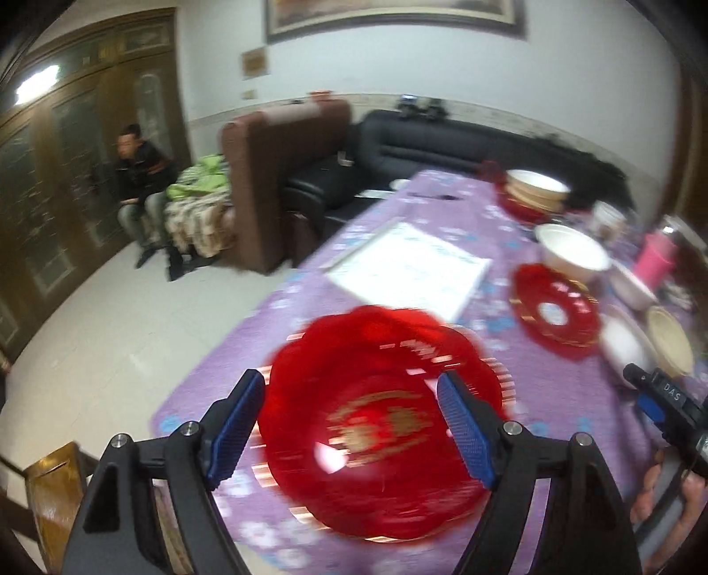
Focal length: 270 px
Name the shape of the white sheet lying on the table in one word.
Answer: Rectangular
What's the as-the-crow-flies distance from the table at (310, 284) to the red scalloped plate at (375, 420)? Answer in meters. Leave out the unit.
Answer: 0.214
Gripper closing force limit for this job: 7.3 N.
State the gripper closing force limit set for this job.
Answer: The gripper closing force limit is 7.3 N.
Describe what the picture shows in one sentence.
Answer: A gripper with blue pads is positioned at a shiny red dish on a table with a purple floral cloth, with more bowls to the right and a person sitting in the background of a living room.
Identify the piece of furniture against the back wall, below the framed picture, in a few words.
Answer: A black sofa
